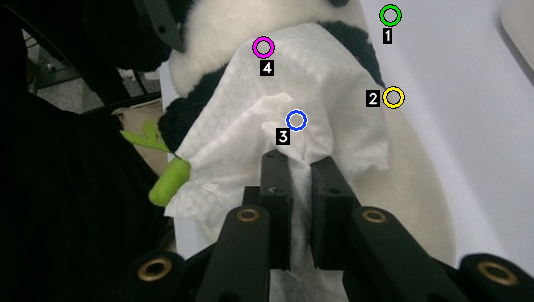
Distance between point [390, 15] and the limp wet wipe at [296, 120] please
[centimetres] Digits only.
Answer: 24.8
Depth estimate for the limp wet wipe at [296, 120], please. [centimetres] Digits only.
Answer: 9.7
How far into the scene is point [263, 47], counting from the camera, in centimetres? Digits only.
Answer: 9.8
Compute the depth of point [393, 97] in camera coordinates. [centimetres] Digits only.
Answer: 24.1
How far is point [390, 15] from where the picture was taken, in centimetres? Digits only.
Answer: 27.6
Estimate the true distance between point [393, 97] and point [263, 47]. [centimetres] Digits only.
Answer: 18.2
